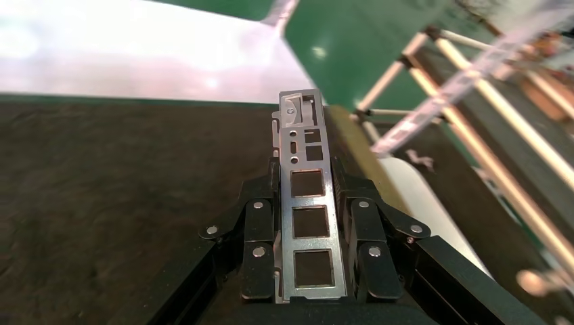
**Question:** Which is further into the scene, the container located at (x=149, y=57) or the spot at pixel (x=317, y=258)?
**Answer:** Looks like the container located at (x=149, y=57).

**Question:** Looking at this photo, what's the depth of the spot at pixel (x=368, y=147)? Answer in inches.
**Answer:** Approximately 17.0 in.

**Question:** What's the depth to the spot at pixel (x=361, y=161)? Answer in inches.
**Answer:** I'd say 16.1 in.

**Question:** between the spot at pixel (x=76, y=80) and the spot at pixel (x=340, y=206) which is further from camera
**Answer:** My answer is the spot at pixel (x=76, y=80).

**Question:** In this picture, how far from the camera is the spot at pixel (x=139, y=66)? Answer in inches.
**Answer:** That's 18.6 in.

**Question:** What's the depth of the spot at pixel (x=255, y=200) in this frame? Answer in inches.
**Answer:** That's 4.9 in.

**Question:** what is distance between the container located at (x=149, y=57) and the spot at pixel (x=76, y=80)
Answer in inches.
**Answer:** About 5.0 in, straight-line.

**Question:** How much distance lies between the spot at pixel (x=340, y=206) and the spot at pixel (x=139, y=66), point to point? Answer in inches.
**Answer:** About 18.4 in, straight-line.

